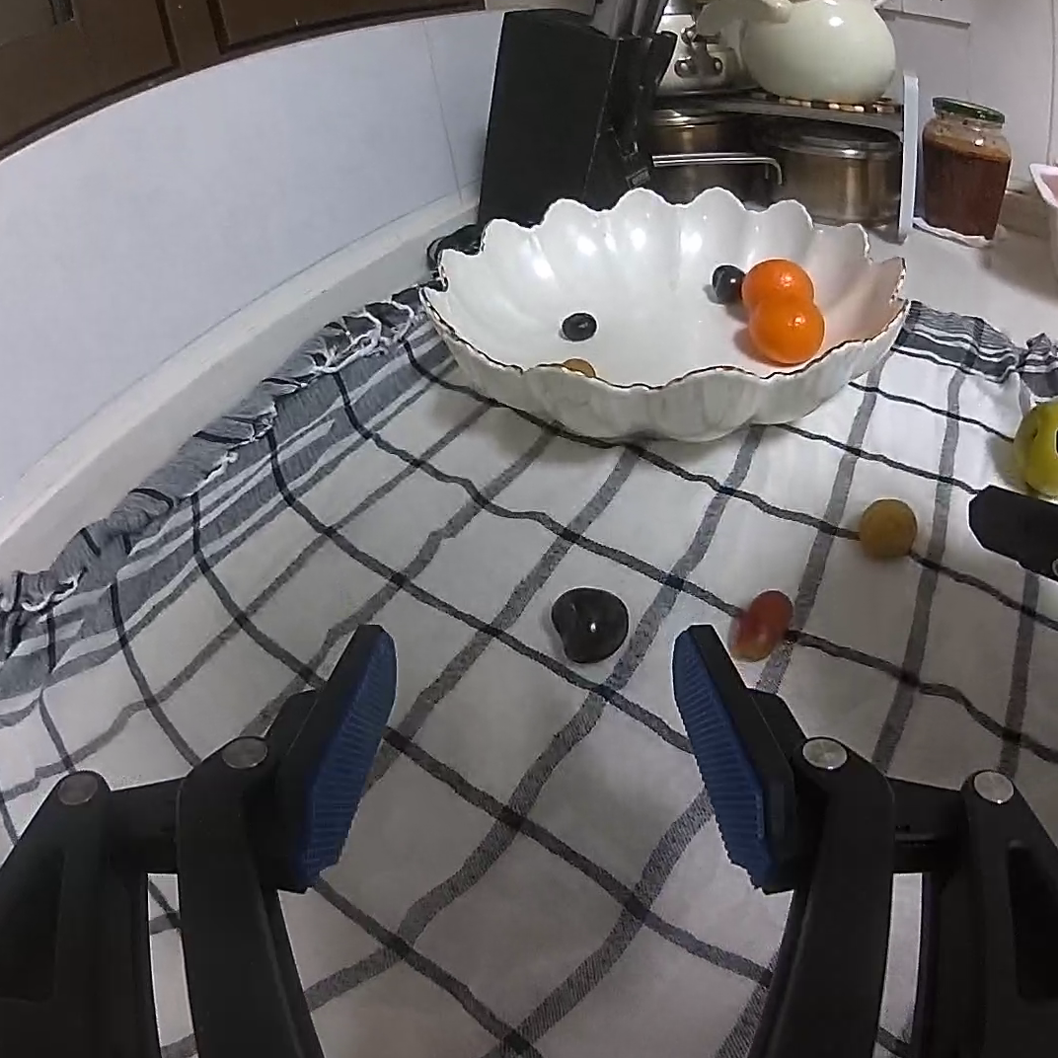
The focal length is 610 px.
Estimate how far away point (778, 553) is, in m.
0.243
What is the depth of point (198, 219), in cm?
35.1
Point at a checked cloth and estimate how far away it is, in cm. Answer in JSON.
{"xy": [532, 914], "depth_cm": 15.1}
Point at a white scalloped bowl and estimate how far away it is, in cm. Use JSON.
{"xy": [516, 312], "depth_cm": 39.6}
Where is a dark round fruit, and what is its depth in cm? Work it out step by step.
Position in the image: (592, 620)
Endpoints: (579, 588), (606, 657)
Size in the image = sqrt((606 - 579)**2 + (657 - 588)**2) = 74 px
Actual size ~ 2.7 cm
Depth = focal length * actual size / size in the image = 610 * 2.7 / 74 = 22.3 cm
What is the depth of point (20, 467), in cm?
29.0
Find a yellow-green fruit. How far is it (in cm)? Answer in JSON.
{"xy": [1042, 468], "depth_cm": 21.9}
